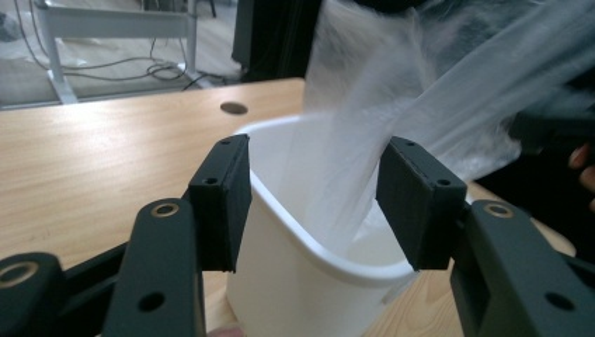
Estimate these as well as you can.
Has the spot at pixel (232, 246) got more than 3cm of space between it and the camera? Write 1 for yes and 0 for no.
1
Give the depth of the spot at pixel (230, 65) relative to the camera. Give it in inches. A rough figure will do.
Depth: 90in.
